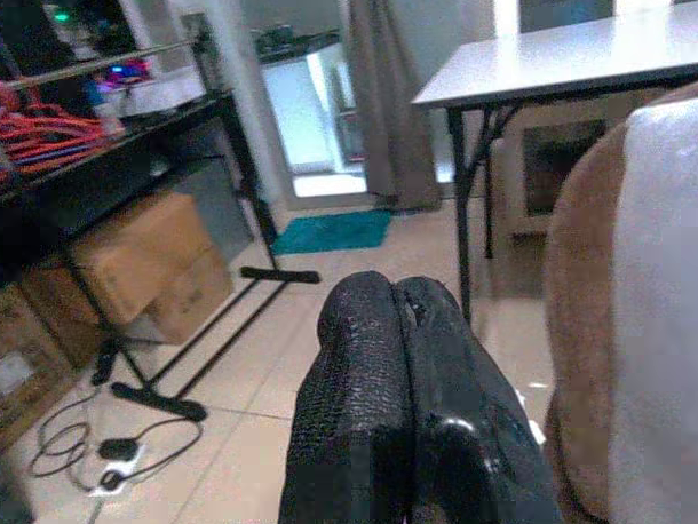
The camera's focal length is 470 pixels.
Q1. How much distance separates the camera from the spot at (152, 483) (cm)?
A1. Roughly 109.4 cm.

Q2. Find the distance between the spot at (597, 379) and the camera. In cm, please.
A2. Roughly 41.5 cm.

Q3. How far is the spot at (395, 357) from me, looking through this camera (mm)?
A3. Roughly 67 mm.

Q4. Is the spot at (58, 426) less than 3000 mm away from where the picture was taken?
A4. Yes.

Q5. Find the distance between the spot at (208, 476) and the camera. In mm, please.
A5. Roughly 1075 mm.

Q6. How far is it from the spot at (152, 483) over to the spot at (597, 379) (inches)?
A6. Roughly 41.0 in.

